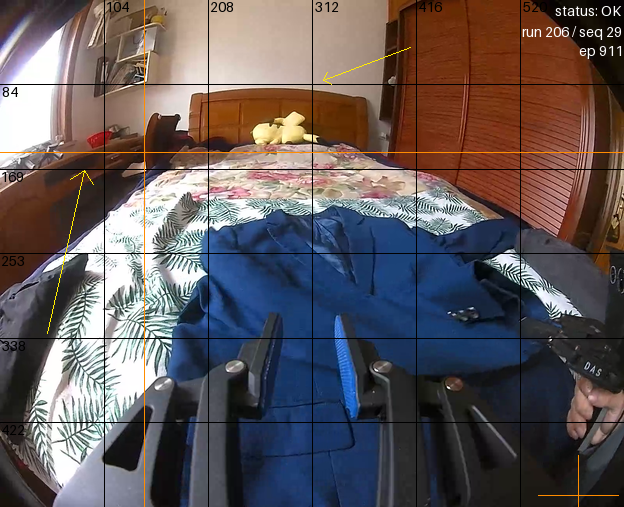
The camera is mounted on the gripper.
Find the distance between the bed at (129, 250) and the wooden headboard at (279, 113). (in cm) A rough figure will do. 166 centimetres
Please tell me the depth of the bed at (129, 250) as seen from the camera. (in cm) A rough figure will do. 38 centimetres
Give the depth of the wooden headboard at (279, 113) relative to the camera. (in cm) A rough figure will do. 160 centimetres
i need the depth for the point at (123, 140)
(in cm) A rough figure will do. 117 centimetres
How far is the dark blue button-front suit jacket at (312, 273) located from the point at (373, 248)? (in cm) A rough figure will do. 15 centimetres
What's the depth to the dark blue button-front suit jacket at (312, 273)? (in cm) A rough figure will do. 37 centimetres
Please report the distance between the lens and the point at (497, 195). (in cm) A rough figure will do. 78 centimetres
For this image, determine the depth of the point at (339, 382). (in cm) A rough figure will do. 19 centimetres
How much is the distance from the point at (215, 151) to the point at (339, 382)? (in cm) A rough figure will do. 157 centimetres
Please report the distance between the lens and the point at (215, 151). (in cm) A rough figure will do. 137 centimetres
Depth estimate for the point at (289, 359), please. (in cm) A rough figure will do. 21 centimetres
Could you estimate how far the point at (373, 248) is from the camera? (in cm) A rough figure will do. 46 centimetres
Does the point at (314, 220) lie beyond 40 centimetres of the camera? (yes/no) Yes
